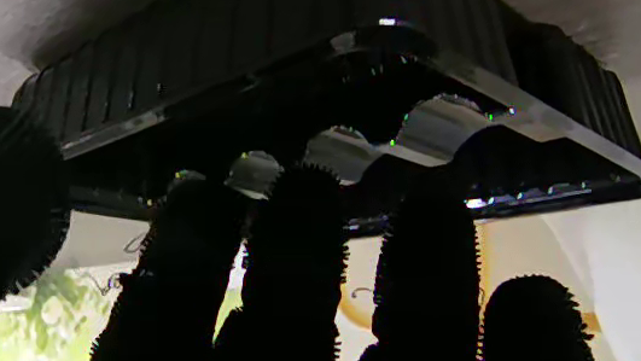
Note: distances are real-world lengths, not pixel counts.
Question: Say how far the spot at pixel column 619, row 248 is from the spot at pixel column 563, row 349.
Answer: 29.0 centimeters

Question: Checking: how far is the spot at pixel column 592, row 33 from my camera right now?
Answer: 18.3 centimeters

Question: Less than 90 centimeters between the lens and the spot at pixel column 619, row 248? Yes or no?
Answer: yes

